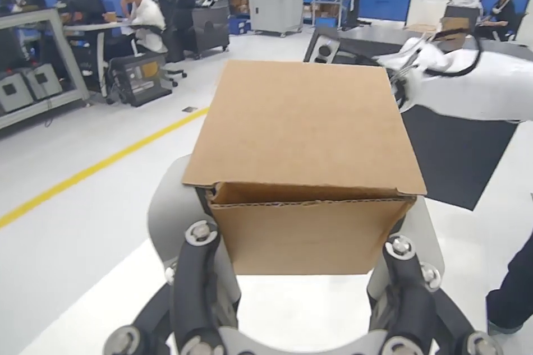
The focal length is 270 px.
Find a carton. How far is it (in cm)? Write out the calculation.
Pixel: (298, 148)
Edge pixels: (185, 167), (418, 167)
Size in pixels = 418 - 185 = 233 px
Real size ≈ 8.7 cm
Depth = focal length * real size / size in pixels = 270 * 8.7 / 233 = 10.1 cm
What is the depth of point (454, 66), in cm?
36.7
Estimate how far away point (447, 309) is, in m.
0.09
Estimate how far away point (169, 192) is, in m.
0.10
